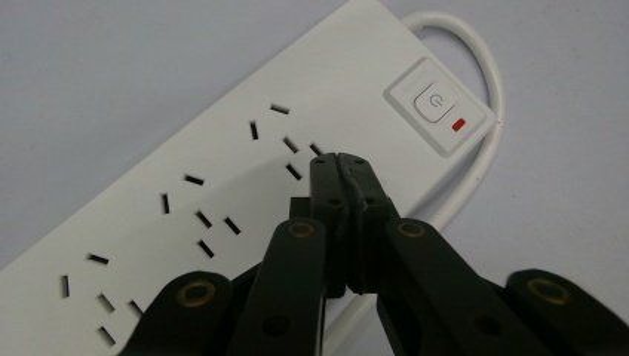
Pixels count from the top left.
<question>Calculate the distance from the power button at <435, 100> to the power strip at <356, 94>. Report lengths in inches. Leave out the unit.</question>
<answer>1.3</answer>
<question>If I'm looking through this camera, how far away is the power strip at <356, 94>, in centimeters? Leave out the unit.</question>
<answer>13.6</answer>
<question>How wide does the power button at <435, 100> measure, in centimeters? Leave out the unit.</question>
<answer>1.2</answer>
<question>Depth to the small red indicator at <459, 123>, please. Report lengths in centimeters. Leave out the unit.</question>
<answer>13.4</answer>
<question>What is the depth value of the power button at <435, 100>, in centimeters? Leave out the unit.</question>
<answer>13.4</answer>
